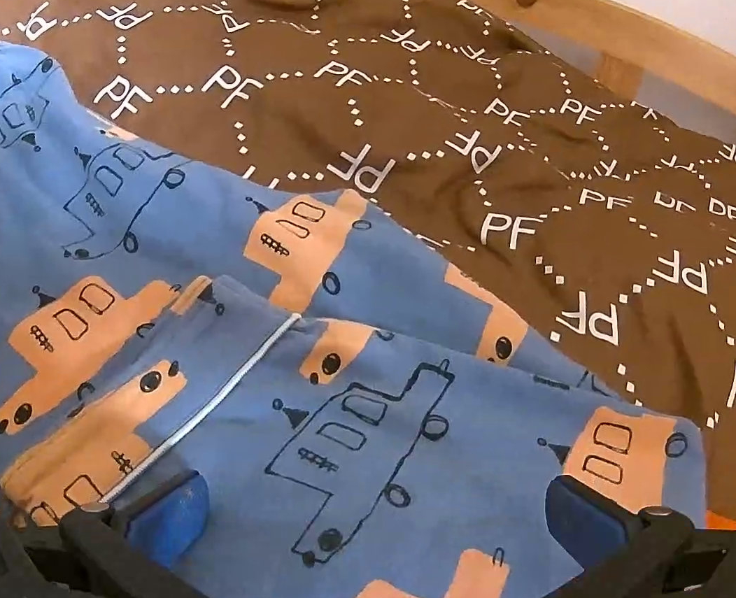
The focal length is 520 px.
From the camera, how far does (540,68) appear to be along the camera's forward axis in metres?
0.43

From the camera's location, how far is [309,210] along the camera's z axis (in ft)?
0.87

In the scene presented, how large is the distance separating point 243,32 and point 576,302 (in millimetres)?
289

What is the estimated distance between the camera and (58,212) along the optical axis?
23.1 cm

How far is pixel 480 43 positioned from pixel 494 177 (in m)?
0.19

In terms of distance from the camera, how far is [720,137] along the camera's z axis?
42.6cm

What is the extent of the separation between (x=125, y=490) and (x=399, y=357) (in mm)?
116

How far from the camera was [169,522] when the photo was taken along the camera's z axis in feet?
0.33

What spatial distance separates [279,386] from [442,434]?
6.3cm

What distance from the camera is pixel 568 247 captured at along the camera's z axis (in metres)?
0.27

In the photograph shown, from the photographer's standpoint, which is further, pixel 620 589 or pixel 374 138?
pixel 374 138

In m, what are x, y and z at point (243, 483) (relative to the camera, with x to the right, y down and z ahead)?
(-0.039, 0.056, 0.150)

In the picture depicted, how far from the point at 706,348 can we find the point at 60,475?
0.28 meters

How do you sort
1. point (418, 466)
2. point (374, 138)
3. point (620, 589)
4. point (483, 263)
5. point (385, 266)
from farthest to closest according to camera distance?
point (374, 138) > point (483, 263) > point (385, 266) > point (418, 466) > point (620, 589)

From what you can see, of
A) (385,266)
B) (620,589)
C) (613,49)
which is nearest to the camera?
(620,589)

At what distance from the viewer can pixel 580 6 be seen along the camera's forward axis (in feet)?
1.42

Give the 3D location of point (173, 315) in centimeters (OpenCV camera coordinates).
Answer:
(-8.0, 0.6, 20.4)

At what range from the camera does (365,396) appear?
0.19m

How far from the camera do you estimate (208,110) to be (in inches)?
12.07

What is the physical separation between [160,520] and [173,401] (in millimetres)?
84

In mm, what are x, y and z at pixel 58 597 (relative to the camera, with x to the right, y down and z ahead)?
(-42, 39, 53)

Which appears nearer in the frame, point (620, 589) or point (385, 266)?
point (620, 589)

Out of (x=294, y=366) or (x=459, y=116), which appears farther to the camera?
(x=459, y=116)
